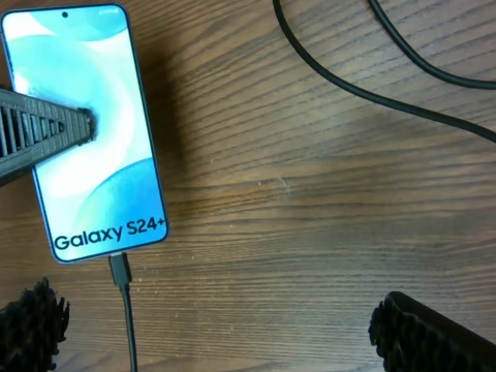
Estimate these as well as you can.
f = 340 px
the phone seen at (x=70, y=56) fingertip range: 18.6 cm
